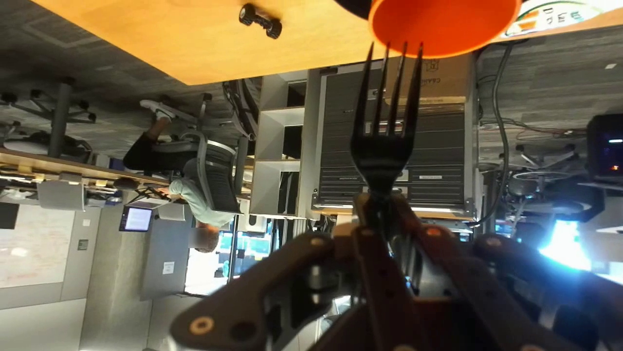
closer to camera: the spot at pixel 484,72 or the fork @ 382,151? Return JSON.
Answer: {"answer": "fork @ 382,151"}
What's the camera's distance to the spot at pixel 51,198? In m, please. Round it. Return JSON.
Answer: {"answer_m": 2.7}
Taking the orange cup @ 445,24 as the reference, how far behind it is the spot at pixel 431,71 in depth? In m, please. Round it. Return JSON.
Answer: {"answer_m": 1.2}
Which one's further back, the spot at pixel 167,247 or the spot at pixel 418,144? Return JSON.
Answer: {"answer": "spot at pixel 167,247"}
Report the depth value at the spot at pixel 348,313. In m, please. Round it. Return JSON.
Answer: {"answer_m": 0.1}
